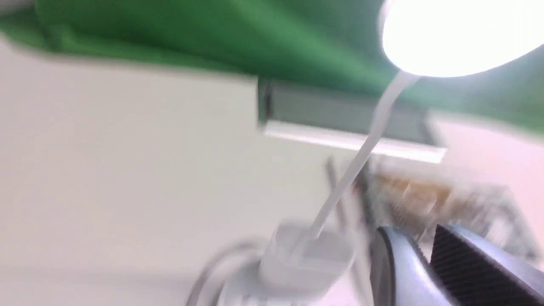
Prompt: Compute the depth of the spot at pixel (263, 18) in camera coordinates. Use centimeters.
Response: Maybe 52.2 centimeters.

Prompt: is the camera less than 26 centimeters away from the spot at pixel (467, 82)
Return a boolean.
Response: false

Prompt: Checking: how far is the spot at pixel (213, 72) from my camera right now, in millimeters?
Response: It's roughly 577 millimeters from the lens.

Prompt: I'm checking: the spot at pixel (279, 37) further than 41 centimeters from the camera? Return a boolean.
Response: true

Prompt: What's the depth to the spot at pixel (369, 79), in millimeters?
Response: About 591 millimeters from the camera.

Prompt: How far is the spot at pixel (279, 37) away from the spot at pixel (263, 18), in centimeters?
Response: Roughly 3.4 centimeters in a straight line.

